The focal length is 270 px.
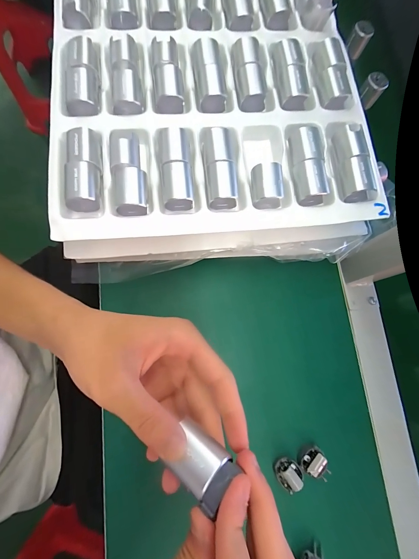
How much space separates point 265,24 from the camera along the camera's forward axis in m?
0.305

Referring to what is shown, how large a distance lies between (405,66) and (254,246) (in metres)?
1.573

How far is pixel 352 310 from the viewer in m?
0.337

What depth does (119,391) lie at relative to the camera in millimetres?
156

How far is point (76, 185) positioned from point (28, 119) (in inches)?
43.87

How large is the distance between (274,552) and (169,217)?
0.236 meters

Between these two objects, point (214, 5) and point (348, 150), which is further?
point (214, 5)

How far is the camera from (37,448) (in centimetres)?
36.5

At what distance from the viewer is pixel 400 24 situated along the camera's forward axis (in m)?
1.104

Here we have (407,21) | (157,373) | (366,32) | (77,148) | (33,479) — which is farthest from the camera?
(407,21)

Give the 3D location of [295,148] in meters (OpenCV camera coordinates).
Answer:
(0.087, -0.134, 0.274)

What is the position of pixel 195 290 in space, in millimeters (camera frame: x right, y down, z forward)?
(-19, 15, 368)

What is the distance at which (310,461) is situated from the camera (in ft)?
0.923

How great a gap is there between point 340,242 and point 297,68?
186 millimetres

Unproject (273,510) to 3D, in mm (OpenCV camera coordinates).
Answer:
(35, 126, 147)

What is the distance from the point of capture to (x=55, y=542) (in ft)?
2.351

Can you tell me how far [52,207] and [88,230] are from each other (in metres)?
0.036

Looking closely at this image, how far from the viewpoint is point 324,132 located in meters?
0.279

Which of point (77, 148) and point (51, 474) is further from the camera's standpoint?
point (51, 474)

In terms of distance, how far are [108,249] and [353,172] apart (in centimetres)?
25.0

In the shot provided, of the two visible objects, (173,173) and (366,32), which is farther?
(366,32)

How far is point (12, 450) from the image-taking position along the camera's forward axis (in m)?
0.342

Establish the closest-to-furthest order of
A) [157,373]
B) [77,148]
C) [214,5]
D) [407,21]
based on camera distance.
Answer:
[157,373]
[77,148]
[214,5]
[407,21]
